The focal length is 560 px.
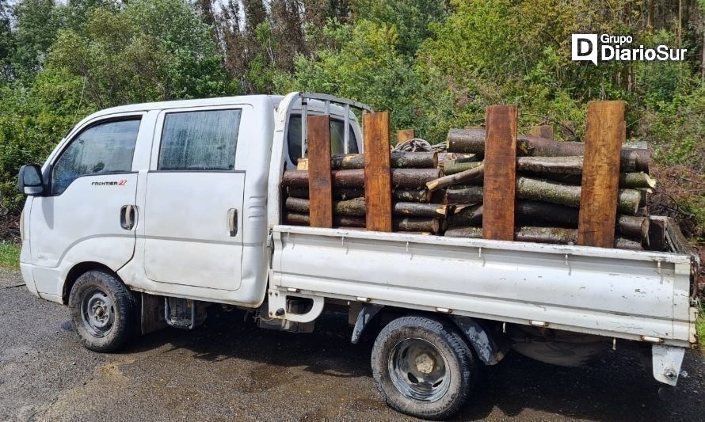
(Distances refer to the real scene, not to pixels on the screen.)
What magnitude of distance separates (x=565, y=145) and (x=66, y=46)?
17045 mm

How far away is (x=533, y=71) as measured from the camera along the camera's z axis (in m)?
12.2

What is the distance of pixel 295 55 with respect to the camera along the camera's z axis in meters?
24.0

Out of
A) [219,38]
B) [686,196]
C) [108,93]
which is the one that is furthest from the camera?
[219,38]

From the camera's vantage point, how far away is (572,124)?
10211mm

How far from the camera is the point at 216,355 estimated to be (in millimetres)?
5324

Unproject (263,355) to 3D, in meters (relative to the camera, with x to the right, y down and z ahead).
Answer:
(-0.85, 1.38, 5.28)

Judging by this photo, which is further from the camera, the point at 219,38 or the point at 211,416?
the point at 219,38

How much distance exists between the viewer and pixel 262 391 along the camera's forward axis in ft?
14.8

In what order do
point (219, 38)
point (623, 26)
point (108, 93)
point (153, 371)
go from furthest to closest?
1. point (219, 38)
2. point (108, 93)
3. point (623, 26)
4. point (153, 371)

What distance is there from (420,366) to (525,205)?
141cm

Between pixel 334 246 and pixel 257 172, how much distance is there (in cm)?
91

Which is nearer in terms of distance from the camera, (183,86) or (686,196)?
(686,196)

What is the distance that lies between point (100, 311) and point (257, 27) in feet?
71.8

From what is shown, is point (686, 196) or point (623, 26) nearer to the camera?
point (686, 196)

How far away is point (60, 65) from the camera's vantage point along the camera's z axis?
717 inches

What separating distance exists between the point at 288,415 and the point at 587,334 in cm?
218

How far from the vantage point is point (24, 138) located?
489 inches

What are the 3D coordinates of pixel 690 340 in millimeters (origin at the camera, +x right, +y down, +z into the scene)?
(1871, 715, 3076)

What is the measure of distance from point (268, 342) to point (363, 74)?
25.0 ft

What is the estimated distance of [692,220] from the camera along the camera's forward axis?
672 centimetres

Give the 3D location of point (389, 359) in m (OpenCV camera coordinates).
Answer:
(0.27, 1.10, 4.09)

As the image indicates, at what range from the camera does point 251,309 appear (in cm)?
492
